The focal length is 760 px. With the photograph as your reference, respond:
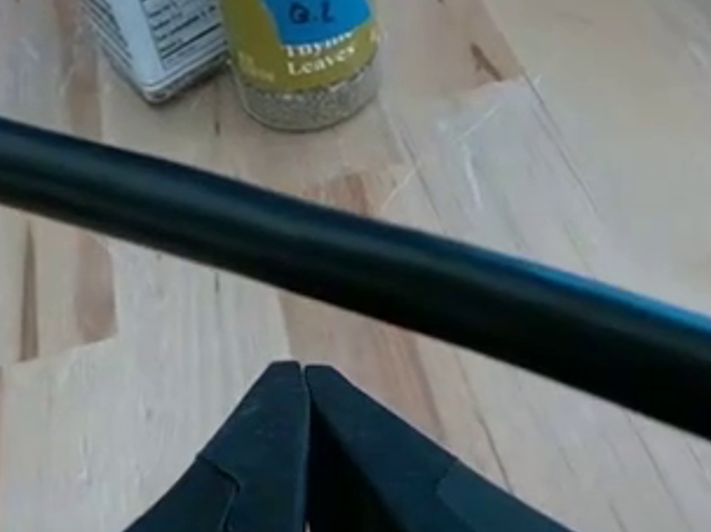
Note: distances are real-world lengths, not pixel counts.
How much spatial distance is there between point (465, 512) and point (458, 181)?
155 mm

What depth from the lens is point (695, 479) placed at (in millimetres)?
165

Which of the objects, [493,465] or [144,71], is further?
[144,71]

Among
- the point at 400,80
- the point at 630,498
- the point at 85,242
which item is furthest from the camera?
the point at 400,80

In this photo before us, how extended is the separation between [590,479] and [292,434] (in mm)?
104

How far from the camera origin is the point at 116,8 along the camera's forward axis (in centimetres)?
20.4

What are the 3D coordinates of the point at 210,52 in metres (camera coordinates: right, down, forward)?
(-0.046, -0.066, 0.232)

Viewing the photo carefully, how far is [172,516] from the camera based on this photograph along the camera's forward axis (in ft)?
0.202

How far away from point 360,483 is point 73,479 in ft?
0.400

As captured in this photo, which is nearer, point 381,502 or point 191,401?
point 381,502

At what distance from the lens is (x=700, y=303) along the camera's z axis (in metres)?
0.188

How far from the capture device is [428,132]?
0.224 meters

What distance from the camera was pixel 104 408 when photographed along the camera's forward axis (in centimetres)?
18.1

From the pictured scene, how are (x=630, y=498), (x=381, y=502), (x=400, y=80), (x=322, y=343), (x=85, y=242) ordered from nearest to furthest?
(x=381, y=502) → (x=630, y=498) → (x=322, y=343) → (x=85, y=242) → (x=400, y=80)

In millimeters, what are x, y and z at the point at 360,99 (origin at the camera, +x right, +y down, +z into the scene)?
(0, -49, 227)

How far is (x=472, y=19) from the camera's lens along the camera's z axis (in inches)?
9.86

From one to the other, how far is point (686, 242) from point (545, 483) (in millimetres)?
72

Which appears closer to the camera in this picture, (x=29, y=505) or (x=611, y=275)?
(x=29, y=505)

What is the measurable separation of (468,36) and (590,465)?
13.9 cm

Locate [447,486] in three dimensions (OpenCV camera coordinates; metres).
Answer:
(0.008, 0.020, 0.071)

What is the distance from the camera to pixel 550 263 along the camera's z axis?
19.7 centimetres

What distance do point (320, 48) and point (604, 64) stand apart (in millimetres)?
87

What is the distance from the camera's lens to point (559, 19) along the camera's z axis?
247 mm
